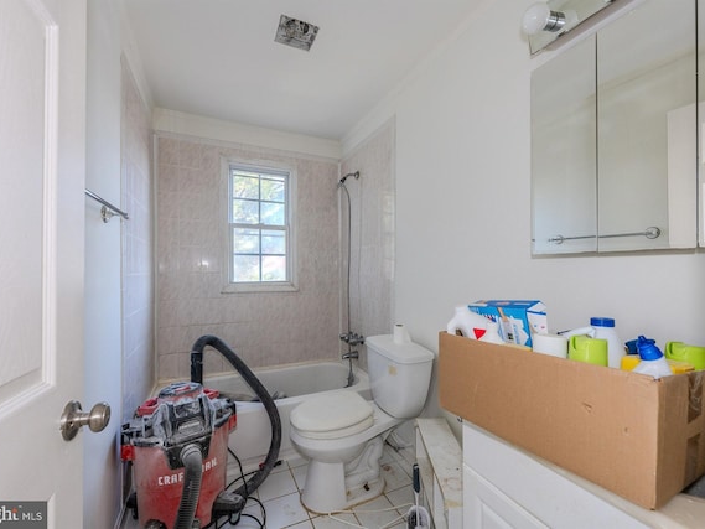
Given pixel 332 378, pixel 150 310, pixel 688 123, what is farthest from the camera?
pixel 332 378

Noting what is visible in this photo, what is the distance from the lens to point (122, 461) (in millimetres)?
1480

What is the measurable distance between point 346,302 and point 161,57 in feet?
6.84

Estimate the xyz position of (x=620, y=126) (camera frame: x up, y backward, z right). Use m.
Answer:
(0.39, -0.89, 0.76)

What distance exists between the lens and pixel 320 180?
293 cm

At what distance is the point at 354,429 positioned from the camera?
61.1 inches

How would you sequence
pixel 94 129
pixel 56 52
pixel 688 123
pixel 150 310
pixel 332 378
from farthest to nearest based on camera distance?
1. pixel 332 378
2. pixel 150 310
3. pixel 94 129
4. pixel 688 123
5. pixel 56 52

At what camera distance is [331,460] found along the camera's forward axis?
1537 mm

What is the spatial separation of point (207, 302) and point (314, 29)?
1998mm

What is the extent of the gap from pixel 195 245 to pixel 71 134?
6.56ft

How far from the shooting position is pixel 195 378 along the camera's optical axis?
2.03 metres

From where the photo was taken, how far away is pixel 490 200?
1.36m

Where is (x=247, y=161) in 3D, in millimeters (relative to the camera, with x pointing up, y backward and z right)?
(858, -2702, -876)

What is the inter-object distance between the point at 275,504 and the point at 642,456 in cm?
168

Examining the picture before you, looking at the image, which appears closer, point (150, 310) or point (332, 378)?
point (150, 310)

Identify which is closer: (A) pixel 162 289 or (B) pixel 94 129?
(B) pixel 94 129

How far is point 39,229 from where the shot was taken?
0.55 metres

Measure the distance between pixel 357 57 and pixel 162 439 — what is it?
204cm

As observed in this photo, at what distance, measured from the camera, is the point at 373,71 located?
191 centimetres

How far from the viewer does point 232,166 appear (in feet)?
8.85

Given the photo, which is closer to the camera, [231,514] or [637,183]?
[637,183]

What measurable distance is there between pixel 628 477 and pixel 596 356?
7.4 inches

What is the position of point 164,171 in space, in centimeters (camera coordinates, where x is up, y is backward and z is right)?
(70, -243, -141)
